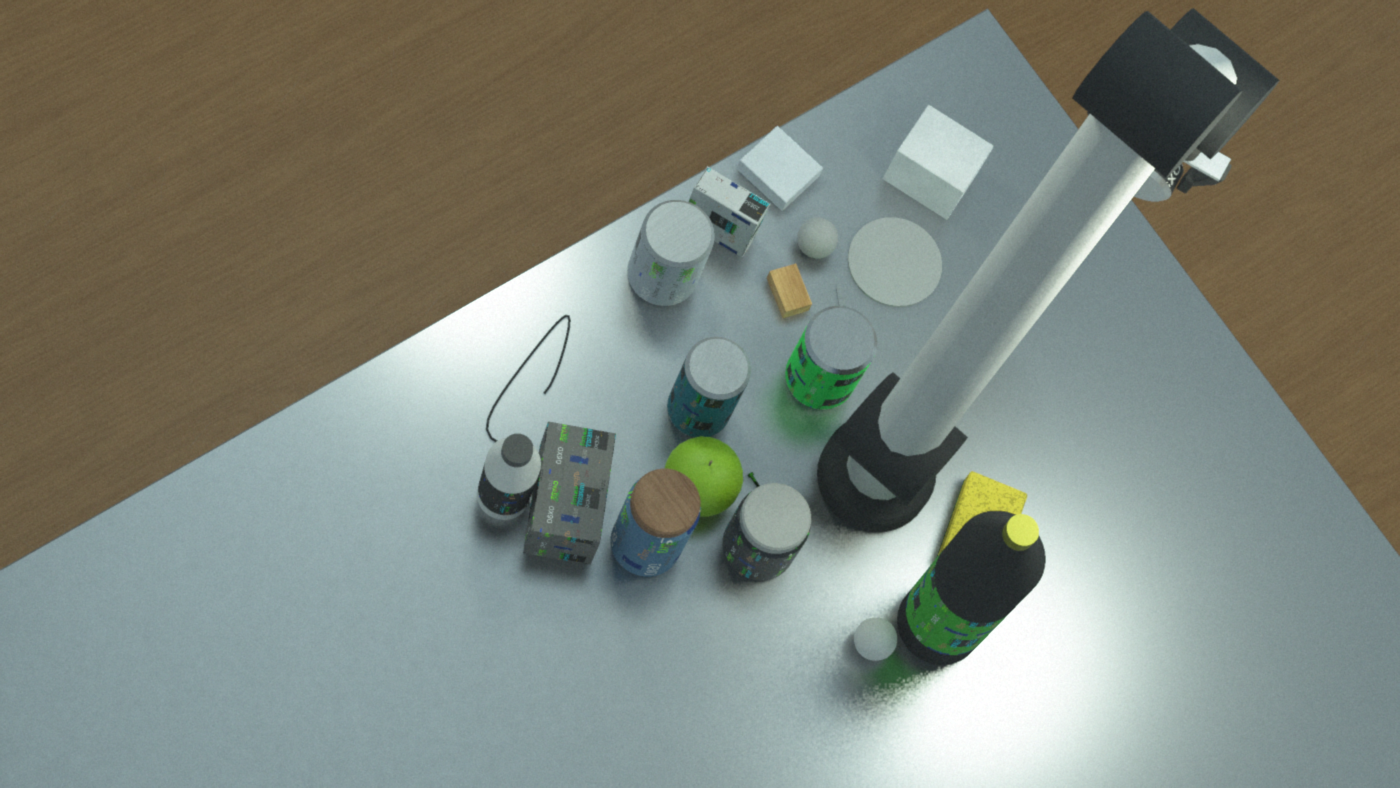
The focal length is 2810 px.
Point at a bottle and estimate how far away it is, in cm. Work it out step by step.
Pixel: (508, 477)
Edge pixels: (483, 467), (534, 484)
Apparent size = √((534 - 483)² + (484 - 467)²) = 54 px
Real size ≈ 5.2 cm
Distance from the camera = focal length · real size / apparent size = 2810 · 5.2 / 54 = 270.6 cm
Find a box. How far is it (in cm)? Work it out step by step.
Pixel: (937, 162)
Edge pixels: (913, 198), (960, 125)
Apparent size = √((960 - 913)² + (198 - 125)²) = 87 px
Real size ≈ 9.2 cm
Distance from the camera = focal length · real size / apparent size = 2810 · 9.2 / 87 = 297.1 cm
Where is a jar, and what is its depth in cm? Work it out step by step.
Pixel: (767, 531)
Edge pixels: (736, 510), (798, 552)
Apparent size = √((798 - 736)² + (552 - 510)²) = 75 px
Real size ≈ 7.3 cm
Distance from the camera = focal length · real size / apparent size = 2810 · 7.3 / 75 = 273.5 cm
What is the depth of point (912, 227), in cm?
297.2
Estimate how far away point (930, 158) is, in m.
2.928
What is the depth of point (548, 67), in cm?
380.5
